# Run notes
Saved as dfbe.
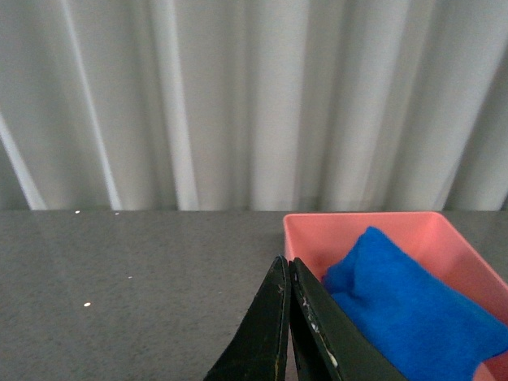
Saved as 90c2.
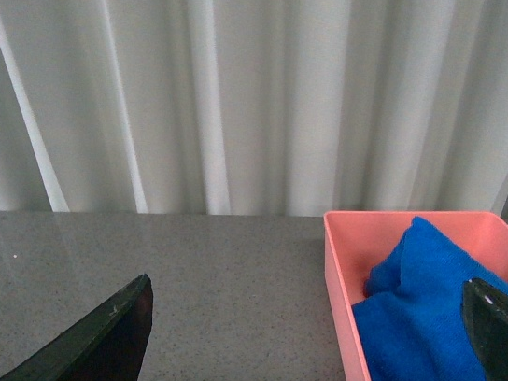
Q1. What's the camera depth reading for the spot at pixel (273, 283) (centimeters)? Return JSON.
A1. {"result_cm": 53.9}

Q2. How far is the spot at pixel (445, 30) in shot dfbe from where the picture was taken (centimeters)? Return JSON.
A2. {"result_cm": 51.4}

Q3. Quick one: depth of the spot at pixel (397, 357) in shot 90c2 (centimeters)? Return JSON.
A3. {"result_cm": 37.1}

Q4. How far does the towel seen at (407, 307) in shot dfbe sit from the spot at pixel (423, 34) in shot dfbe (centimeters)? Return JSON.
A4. {"result_cm": 43.4}

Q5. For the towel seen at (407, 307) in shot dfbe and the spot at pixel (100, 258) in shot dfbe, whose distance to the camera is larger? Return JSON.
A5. {"result": "spot at pixel (100, 258) in shot dfbe"}

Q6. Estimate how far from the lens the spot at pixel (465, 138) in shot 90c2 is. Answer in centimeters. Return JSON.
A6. {"result_cm": 63.6}

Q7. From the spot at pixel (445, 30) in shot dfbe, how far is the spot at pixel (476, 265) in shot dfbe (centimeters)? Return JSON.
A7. {"result_cm": 36.6}

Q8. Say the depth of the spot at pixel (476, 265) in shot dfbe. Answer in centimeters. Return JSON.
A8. {"result_cm": 41.4}

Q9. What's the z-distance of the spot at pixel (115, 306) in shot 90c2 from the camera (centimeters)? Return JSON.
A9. {"result_cm": 8.5}

